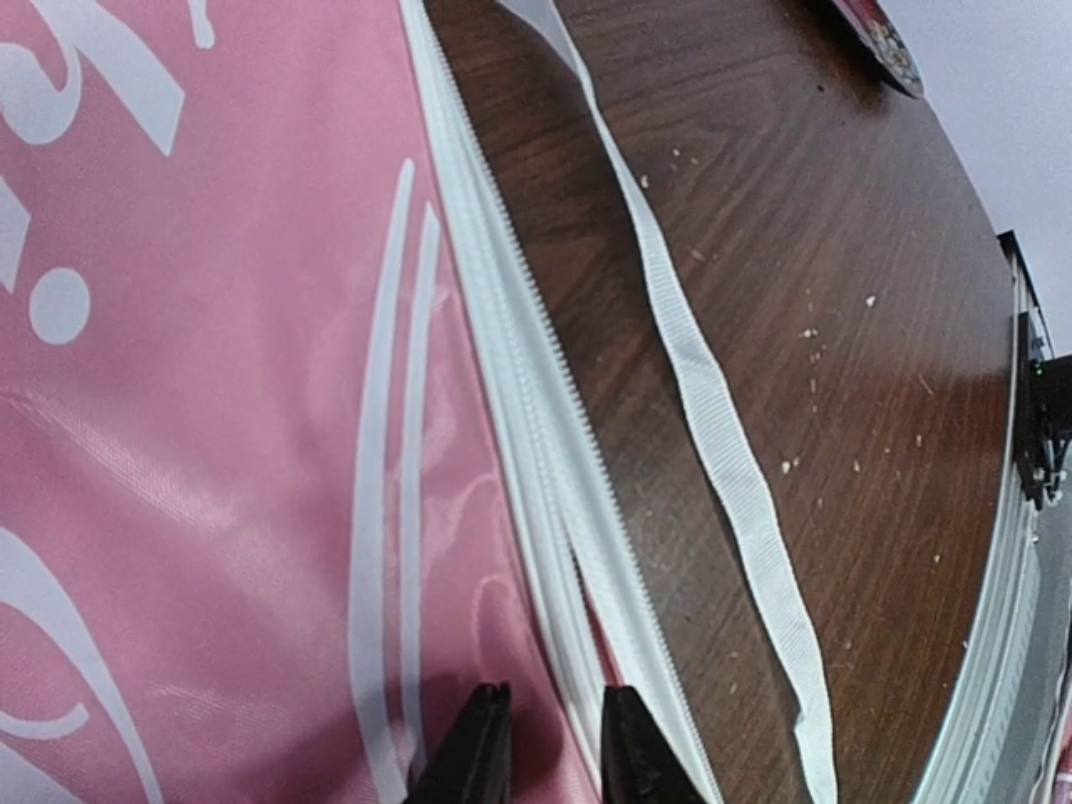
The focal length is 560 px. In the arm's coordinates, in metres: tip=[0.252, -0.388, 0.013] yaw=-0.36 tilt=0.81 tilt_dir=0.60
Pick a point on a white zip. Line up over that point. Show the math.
White zip: at (566, 518)
Spot straight below the gripper: (534, 700)
Offset right in the image ≈ 0.006 m
Offset up in the image ≈ 0.035 m
Image right, in the arm's axes = (cos(yaw), sin(yaw)) = (cos(-0.36), sin(-0.36)) = (0.936, -0.352)
Image up, in the arm's axes = (-sin(yaw), cos(yaw)) = (0.352, 0.936)
Move = offset right × image right + offset up × image up = 0.006 × (0.936, -0.352) + 0.035 × (0.352, 0.936) = (0.018, 0.031) m
New position = tip + move = (0.252, -0.388) + (0.018, 0.031) = (0.270, -0.357) m
Length of the move = √(0.018² + 0.031²) = 0.036 m
Already lined up (within 0.02 m)? 0.036 ≥ 0.02, so no
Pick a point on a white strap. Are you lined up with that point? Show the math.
White strap: at (721, 439)
Spot straight below the gripper: (534, 700)
Offset right in the image ≈ 0.056 m
Offset up in the image ≈ 0.056 m
Image right, in the arm's axes = (cos(yaw), sin(yaw)) = (cos(-0.36), sin(-0.36)) = (0.936, -0.352)
Image up, in the arm's axes = (-sin(yaw), cos(yaw)) = (0.352, 0.936)
Move = offset right × image right + offset up × image up = 0.056 × (0.936, -0.352) + 0.056 × (0.352, 0.936) = (0.072, 0.033) m
New position = tip + move = (0.252, -0.388) + (0.072, 0.033) = (0.324, -0.355) m
Length of the move = √(0.072² + 0.033²) = 0.079 m
Lined up (within 0.02 m)? 0.079 ≥ 0.02, so no
